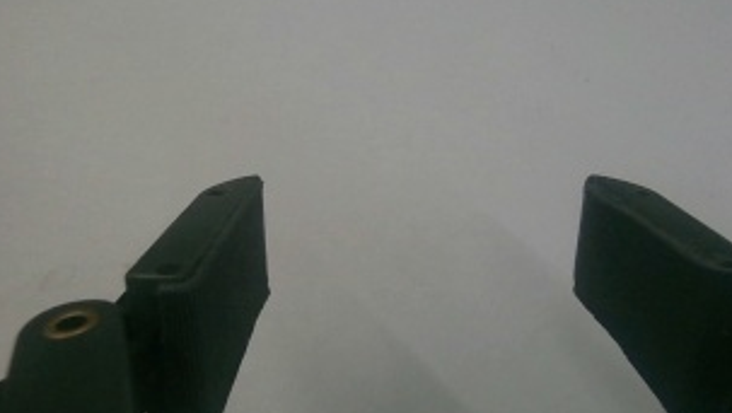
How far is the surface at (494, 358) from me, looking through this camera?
14.2cm
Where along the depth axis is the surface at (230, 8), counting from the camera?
25.3cm
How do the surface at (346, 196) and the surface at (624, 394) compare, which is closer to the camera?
The surface at (624, 394)
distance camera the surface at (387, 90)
21.5cm
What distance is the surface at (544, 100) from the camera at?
21.4cm
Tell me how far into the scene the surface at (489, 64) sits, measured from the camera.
22.9cm
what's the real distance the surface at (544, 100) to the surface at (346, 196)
9.7cm
